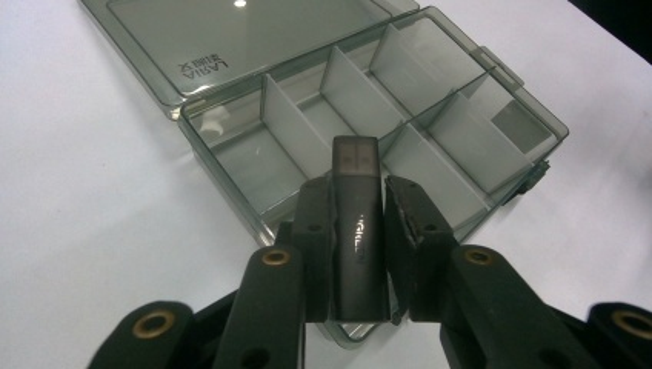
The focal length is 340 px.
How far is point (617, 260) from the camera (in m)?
0.230
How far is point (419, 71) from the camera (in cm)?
21.9
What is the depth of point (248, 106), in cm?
19.2
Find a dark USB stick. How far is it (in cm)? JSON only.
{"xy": [360, 297], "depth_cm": 8.2}
